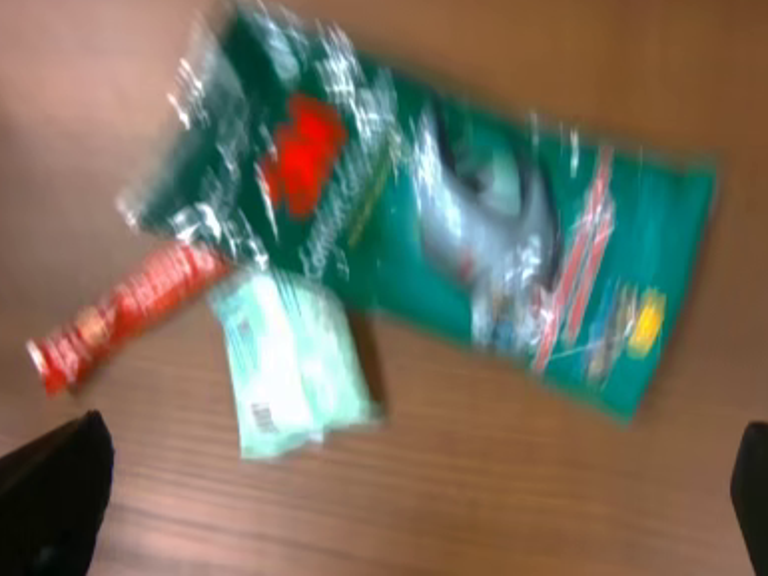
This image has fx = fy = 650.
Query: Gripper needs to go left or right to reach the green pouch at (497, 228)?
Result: right
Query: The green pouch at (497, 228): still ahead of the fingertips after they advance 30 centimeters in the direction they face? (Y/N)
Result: N.
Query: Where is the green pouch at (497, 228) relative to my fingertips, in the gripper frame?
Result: 3.8 centimeters to the right; 8.0 centimeters down; 24.2 centimeters forward.
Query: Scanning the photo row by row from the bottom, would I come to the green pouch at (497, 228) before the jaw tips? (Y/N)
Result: N.
